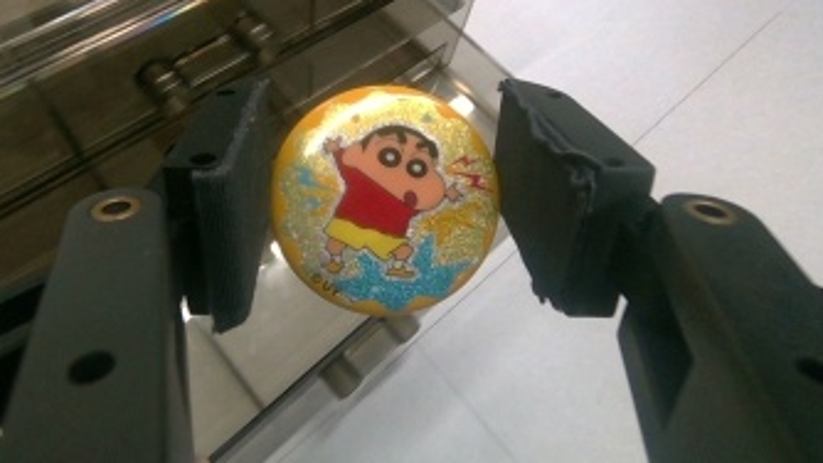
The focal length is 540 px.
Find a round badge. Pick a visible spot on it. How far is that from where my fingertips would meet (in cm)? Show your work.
Where the fingertips would meet: pixel (371, 149), depth: about 10.8 cm
Round badge: pixel (385, 188), depth: about 9.1 cm
Ahead = object depth - fingertip depth = 9.1 - 10.8 = -1.7 cm
Right of the fingertips: about 0.2 cm
Down from the fingertips: about 0.7 cm
Distance = sqrt(ahead^2 + right^2 + down^2) = sqrt((-1.7)^2 + 0.2^2 + 0.7^2) = 1.8 cm
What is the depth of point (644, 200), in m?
0.08
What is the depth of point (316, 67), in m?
0.17
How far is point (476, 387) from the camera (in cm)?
17.7
